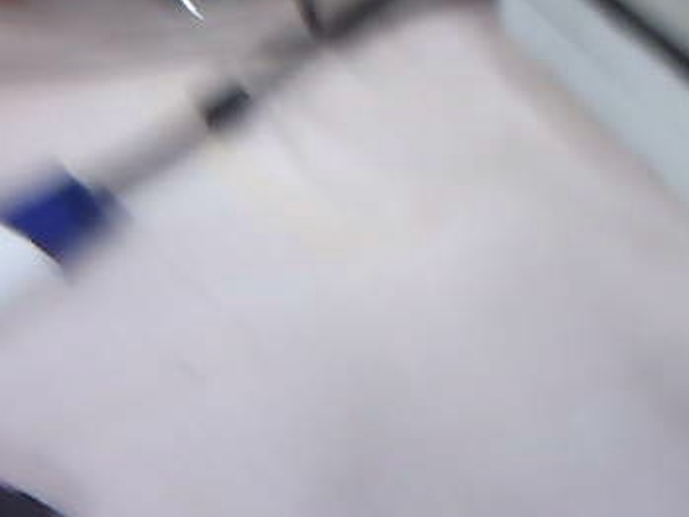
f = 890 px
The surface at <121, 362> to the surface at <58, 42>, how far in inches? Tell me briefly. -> ~7.5 inches
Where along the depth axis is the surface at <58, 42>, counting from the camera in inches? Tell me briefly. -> The surface at <58, 42> sits about 16.8 inches away.
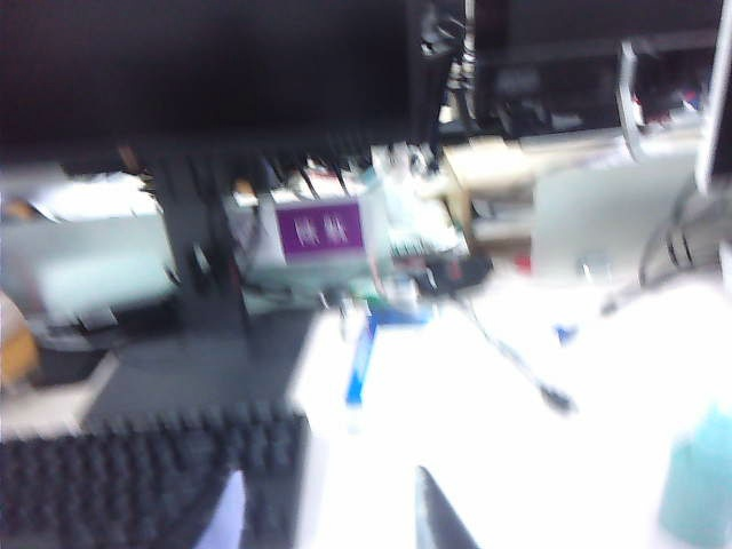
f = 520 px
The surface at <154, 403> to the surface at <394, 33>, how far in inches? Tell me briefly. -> ~17.2 inches
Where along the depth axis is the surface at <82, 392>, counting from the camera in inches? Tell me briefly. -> The surface at <82, 392> sits about 23.5 inches away.
